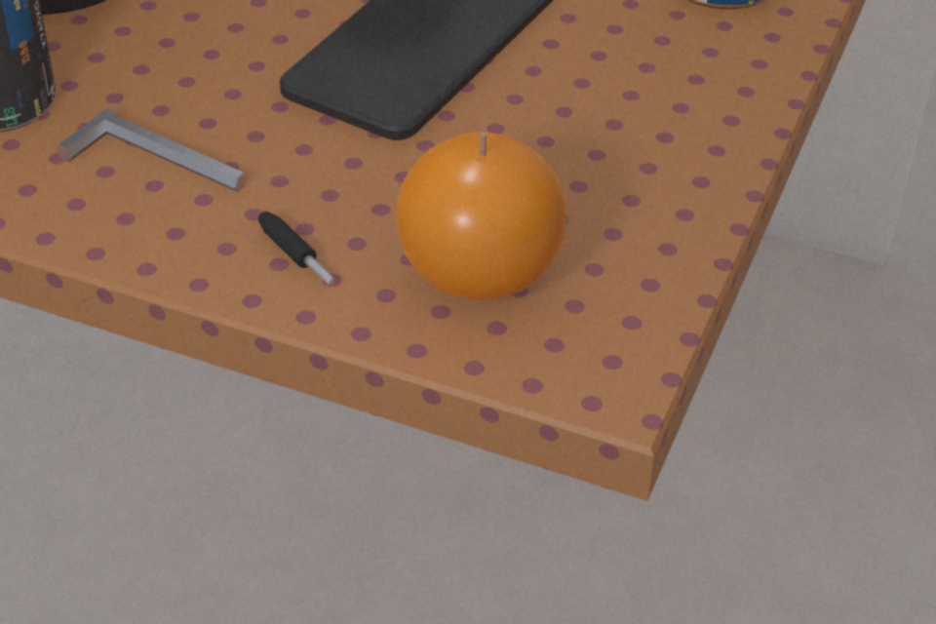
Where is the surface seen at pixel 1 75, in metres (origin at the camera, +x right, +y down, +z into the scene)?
(-0.207, -0.105, 0.766)

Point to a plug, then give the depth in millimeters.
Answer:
[292,245], 723 millimeters

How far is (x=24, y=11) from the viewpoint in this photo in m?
0.757

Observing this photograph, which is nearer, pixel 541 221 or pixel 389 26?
pixel 541 221

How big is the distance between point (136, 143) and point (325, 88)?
0.301 ft

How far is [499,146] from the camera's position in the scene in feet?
2.252

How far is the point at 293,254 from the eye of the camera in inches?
28.43

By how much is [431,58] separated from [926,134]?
118.8 centimetres

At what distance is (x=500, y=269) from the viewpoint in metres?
0.678

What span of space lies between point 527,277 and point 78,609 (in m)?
0.836

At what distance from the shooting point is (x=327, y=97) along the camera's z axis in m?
0.800

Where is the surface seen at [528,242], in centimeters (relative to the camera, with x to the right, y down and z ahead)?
(2.4, -2.7, 67.6)

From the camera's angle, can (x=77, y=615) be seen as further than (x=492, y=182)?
Yes

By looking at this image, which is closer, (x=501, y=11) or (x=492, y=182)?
(x=492, y=182)

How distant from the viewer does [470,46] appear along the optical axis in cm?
83.2

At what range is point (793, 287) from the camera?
1.705m

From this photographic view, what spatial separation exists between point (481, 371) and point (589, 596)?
30.62 inches

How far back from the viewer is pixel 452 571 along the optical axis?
4.730ft
